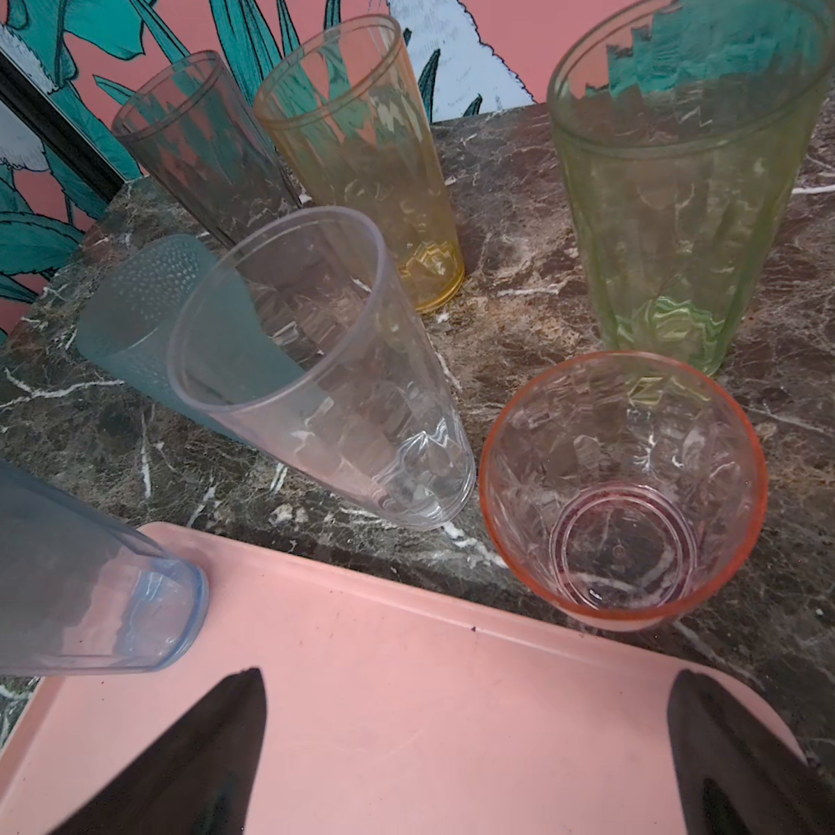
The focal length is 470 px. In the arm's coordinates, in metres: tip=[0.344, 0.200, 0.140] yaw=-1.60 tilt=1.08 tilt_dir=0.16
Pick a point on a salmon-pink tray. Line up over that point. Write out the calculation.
Salmon-pink tray: pixel (456, 717)
Where the gripper would land: (558, 731)
Error right in the image ≈ -0.044 m
Error up in the image ≈ 0.006 m
Image right, in the arm's axes = (cos(yaw), sin(yaw)) = (cos(-1.60), sin(-1.60)) = (-0.029, -1.000)
Image up, in the arm's axes = (-sin(yaw), cos(yaw)) = (1.000, -0.029)
Move = error right · image right + error up · image up = -0.044 · (-0.029, -1.000) + 0.006 · (1.000, -0.029) = (0.007, 0.044) m
Target = tip + move = (0.344, 0.200) + (0.007, 0.044) = (0.351, 0.244) m
Length of the move = √(0.007² + 0.044²) = 0.045 m
Lined up already (within 0.02 m)? 0.045 ≥ 0.02, so no
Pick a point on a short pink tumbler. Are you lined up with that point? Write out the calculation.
Short pink tumbler: pixel (665, 534)
Where the gripper would land: (558, 731)
Error right in the image ≈ 0.057 m
Error up in the image ≈ 0.071 m
Image right, in the arm's axes = (cos(yaw), sin(yaw)) = (cos(-1.60), sin(-1.60)) = (-0.029, -1.000)
Image up, in the arm's axes = (-sin(yaw), cos(yaw)) = (1.000, -0.029)
Move = error right · image right + error up · image up = 0.057 · (-0.029, -1.000) + 0.071 · (1.000, -0.029) = (0.069, -0.059) m
Target = tip + move = (0.344, 0.200) + (0.069, -0.059) = (0.413, 0.141) m
Length of the move = √(0.069² + (-0.059)²) = 0.091 m
Lined up (within 0.02 m)? 0.091 ≥ 0.02, so no
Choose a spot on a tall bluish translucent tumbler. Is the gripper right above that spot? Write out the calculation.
Tall bluish translucent tumbler: pixel (6, 581)
Where the gripper would land: (558, 731)
Error right in the image ≈ -0.189 m
Error up in the image ≈ 0.046 m
Image right, in the arm's axes = (cos(yaw), sin(yaw)) = (cos(-1.60), sin(-1.60)) = (-0.029, -1.000)
Image up, in the arm's axes = (-sin(yaw), cos(yaw)) = (1.000, -0.029)
Move = error right · image right + error up · image up = -0.189 · (-0.029, -1.000) + 0.046 · (1.000, -0.029) = (0.051, 0.188) m
Target = tip + move = (0.344, 0.200) + (0.051, 0.188) = (0.395, 0.388) m
Length of the move = √(0.051² + 0.188²) = 0.195 m
Lined up (within 0.02 m)? 0.195 ≥ 0.02, so no
